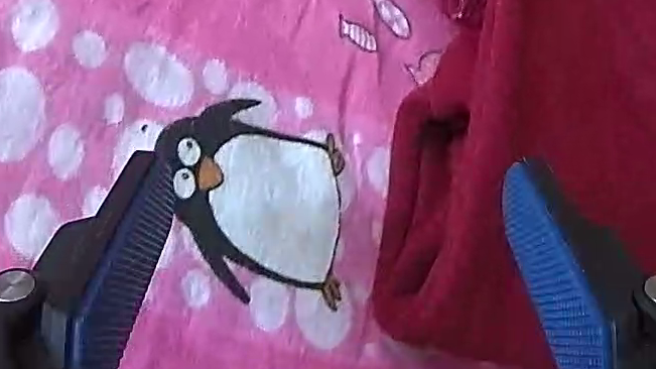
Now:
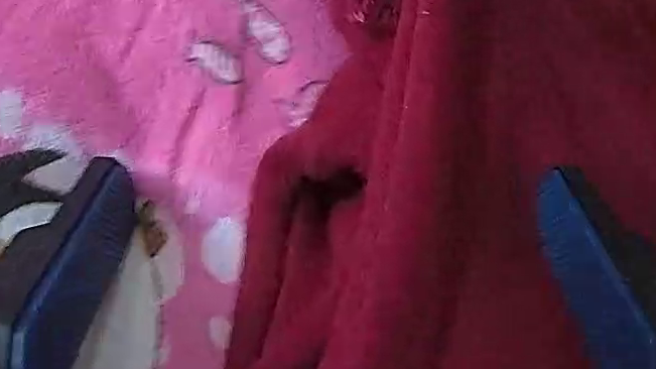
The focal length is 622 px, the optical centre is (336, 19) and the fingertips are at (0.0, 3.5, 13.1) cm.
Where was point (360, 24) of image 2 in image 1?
[459, 19]
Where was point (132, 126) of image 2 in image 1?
[307, 82]
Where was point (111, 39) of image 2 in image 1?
[283, 24]
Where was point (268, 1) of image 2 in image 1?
out of view
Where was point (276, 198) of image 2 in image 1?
[410, 135]
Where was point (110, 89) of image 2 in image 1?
[288, 57]
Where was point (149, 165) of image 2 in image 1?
[325, 109]
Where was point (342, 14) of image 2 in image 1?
[445, 9]
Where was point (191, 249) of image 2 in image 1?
[359, 170]
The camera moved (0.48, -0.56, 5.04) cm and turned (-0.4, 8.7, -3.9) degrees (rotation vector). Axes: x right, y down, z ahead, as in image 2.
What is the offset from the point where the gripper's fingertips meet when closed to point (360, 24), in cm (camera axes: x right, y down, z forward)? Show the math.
Match in image 1: (459, 19)
Lens distortion: small
Without the rotation = (459, 19) rotated by (0.4, -8.7, 3.9) degrees = (363, 20)
Shift in y = 20 - 24 = -4 px, too small to triangulate
Estimated depth ~ 15.3 cm
Right of the camera = (x - centre x) * depth / focal length = (360 - 336) * 15.3 / 622 = 0.6 cm
Down from the camera = (y - centre y) * depth / focal length = (24 - 19) * 15.3 / 622 = 0.1 cm
Offset = (right, down, depth) - fingertips = (0.6, 0.1, 15.3) - (0.0, 3.5, 13.1) = (0.6, -3.4, 2.2) cm
Between the fingers? no
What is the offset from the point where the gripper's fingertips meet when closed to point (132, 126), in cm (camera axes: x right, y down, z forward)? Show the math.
Match in image 1: (307, 82)
Lens distortion: too large to triangulate
Estimated depth ~ 11.8 cm
Right of the camera ~ -4.1 cm
Down from the camera ~ 2.1 cm
Offset = (right, down, depth) - fingertips = (-4.1, 2.1, 11.8) - (0.0, 3.5, 13.1) = (-4.1, -1.4, -1.3) cm
Between the fingers? maybe
